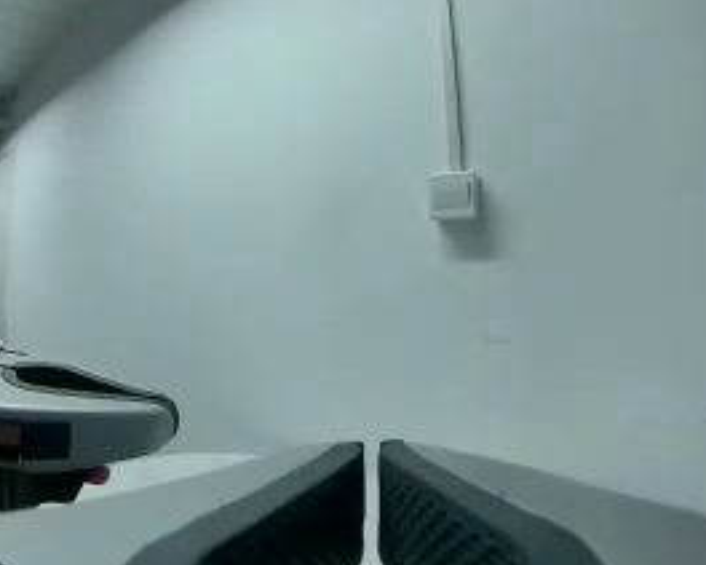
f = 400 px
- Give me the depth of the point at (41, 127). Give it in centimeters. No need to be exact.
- About 183 centimeters from the camera.
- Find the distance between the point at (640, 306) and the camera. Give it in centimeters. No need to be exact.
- Close to 57 centimeters.
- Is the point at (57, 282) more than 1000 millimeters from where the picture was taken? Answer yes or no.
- yes
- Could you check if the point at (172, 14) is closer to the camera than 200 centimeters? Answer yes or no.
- yes
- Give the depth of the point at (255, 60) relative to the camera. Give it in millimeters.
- It's about 972 millimeters away.
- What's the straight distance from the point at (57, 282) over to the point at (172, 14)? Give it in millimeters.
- Best guess: 1277 millimeters.
